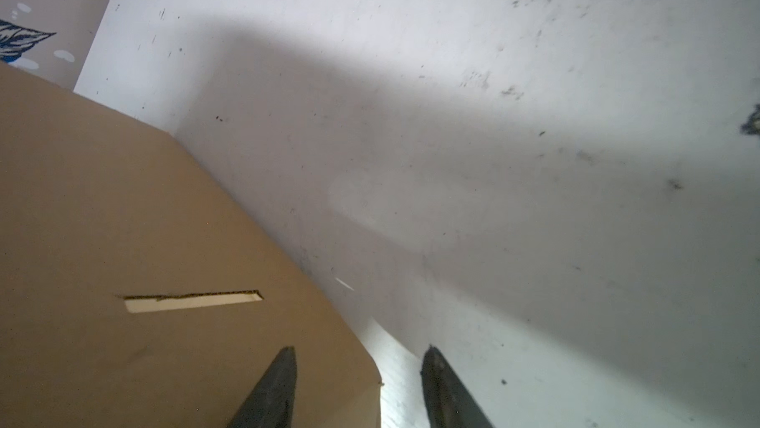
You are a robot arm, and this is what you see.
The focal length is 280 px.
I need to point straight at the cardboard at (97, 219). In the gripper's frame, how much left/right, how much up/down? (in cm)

left by 10.9 cm, up by 3.0 cm

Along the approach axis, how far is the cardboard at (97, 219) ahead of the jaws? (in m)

0.038 m

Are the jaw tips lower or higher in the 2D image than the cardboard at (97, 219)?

lower

